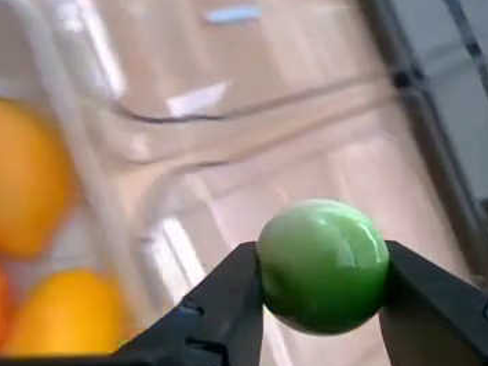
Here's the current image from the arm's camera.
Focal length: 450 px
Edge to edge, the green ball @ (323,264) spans 3 cm.
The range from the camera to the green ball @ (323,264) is 9 cm.
